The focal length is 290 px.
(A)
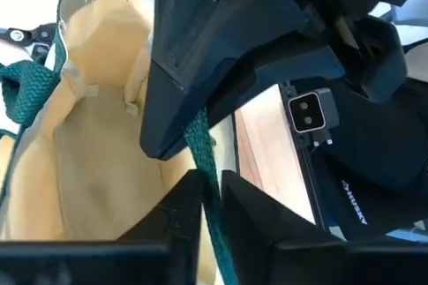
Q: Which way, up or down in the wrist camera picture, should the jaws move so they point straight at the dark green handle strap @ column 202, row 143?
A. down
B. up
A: B
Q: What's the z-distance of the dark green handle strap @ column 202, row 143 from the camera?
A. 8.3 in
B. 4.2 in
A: B
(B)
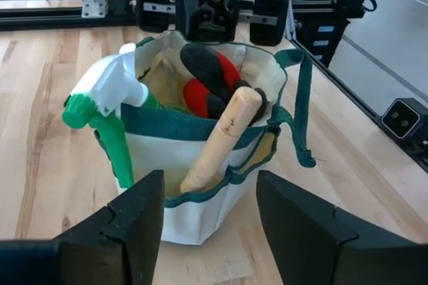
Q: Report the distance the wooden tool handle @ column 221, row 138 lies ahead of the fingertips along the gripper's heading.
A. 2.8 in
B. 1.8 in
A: A
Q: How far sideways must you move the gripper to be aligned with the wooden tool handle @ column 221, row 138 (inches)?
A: Right: 0.5 in.
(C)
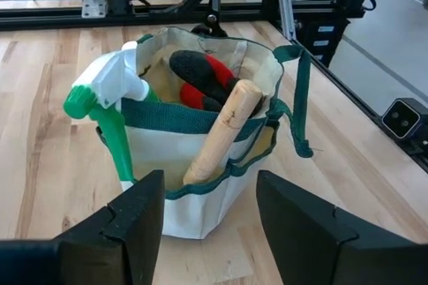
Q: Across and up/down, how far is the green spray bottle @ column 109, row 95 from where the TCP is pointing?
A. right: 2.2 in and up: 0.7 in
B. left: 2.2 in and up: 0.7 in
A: B
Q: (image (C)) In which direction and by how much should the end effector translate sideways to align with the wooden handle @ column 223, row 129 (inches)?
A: Right: 0.5 in.
